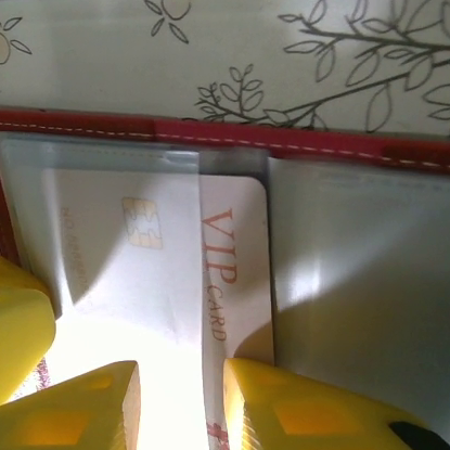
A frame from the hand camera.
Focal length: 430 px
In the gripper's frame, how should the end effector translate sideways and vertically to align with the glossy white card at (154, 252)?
left: 0.7 centimetres / up: 2.5 centimetres
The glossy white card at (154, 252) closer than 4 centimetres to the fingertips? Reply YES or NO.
YES
